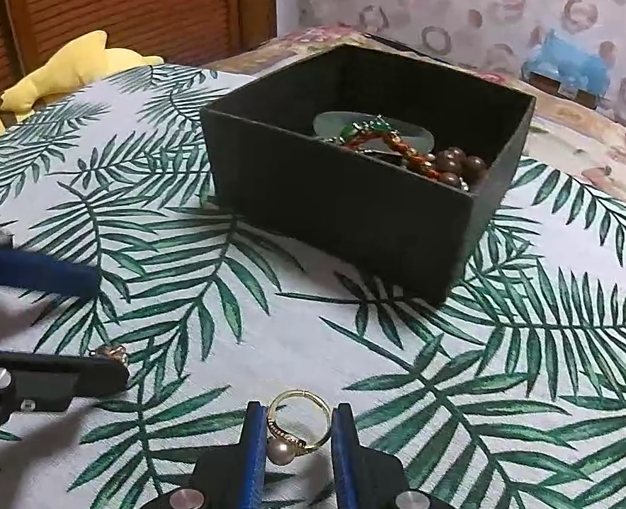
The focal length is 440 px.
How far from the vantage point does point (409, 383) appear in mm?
150

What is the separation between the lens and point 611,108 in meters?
1.516

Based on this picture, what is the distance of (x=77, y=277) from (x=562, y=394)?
202 millimetres

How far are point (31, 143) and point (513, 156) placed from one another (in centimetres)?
35.9

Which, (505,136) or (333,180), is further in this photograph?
(505,136)

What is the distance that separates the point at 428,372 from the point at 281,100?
0.163 meters

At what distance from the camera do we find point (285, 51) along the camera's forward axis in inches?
47.34

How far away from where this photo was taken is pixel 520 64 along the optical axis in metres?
1.682

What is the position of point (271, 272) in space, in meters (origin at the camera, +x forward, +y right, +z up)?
(0.190, -0.018, -0.008)

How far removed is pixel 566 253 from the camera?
0.201 metres

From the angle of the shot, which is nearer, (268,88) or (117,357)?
(117,357)

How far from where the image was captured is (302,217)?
0.194m

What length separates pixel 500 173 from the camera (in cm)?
17.3

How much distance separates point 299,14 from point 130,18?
1.429 metres

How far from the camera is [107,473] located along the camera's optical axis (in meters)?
0.123

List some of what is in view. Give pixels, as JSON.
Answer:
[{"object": "gold ring", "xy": [294, 420]}]

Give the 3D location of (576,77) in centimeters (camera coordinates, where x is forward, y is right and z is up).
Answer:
(148.0, 109.0, 77.5)

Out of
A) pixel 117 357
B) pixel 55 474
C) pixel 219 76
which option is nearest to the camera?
pixel 55 474
